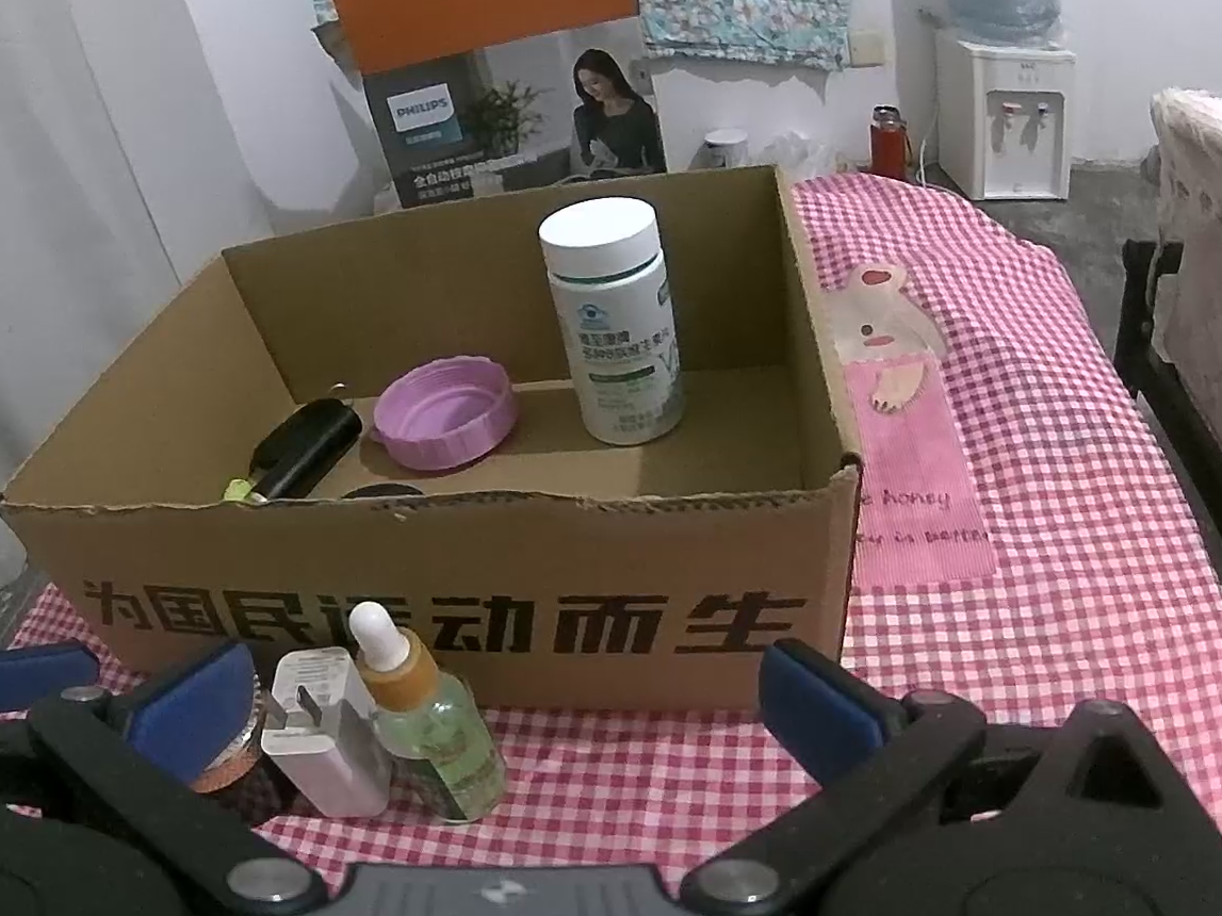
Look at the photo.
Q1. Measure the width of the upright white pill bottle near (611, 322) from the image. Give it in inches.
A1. The upright white pill bottle near (611, 322) is roughly 2.0 inches across.

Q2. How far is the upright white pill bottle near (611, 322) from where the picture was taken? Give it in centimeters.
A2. The camera is separated from the upright white pill bottle near (611, 322) by 34.0 centimeters.

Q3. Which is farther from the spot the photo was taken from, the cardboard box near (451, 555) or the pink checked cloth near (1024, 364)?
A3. From the camera's viewpoint, the farther of the cardboard box near (451, 555) and the pink checked cloth near (1024, 364) is the pink checked cloth.

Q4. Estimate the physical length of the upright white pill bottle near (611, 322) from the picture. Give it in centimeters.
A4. At its longest, the upright white pill bottle near (611, 322) measures roughly 11.7 centimeters.

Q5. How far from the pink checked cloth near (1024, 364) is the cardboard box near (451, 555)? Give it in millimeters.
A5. Between the cardboard box near (451, 555) and the pink checked cloth near (1024, 364), the distance is 310 millimeters.

